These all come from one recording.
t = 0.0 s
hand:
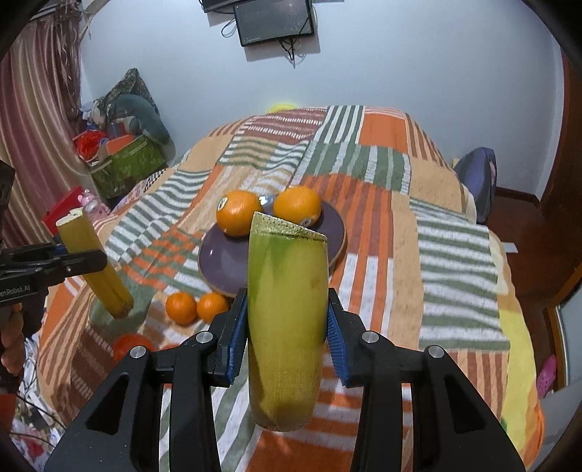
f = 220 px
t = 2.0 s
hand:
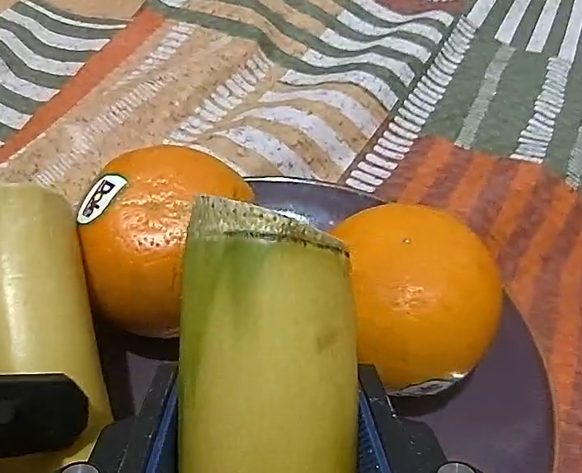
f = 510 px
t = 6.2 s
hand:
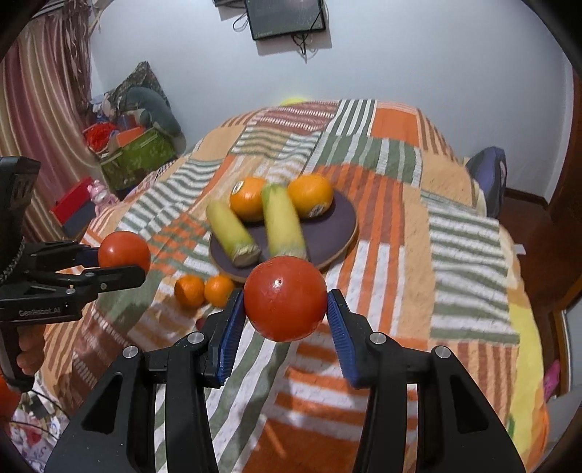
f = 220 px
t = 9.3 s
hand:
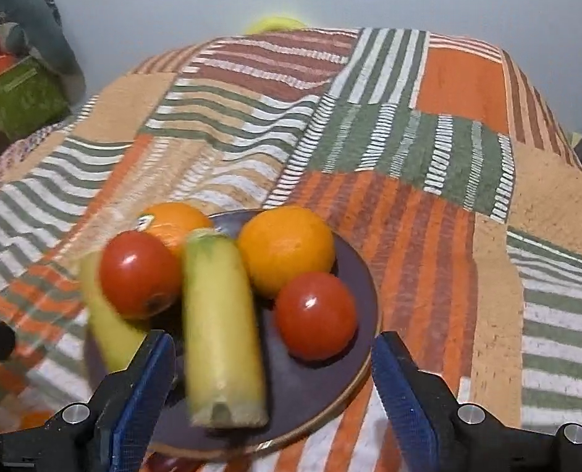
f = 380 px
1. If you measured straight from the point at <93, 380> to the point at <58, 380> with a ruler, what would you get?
They're about 38 mm apart.
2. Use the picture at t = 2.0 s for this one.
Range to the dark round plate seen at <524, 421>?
About 142 mm.
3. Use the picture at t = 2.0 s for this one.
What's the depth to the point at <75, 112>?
I'd estimate 259 mm.
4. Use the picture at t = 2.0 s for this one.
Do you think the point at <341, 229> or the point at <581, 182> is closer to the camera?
The point at <341, 229> is closer.
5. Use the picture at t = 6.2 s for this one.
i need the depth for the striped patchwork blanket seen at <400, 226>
Its depth is about 253 mm.
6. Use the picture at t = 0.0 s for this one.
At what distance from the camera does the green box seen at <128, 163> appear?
Approximately 1154 mm.
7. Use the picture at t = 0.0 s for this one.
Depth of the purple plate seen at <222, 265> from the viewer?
Its depth is about 277 mm.
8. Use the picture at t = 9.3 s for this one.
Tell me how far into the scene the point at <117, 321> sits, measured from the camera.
About 202 mm.
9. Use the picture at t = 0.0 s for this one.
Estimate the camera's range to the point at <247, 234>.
Around 308 mm.
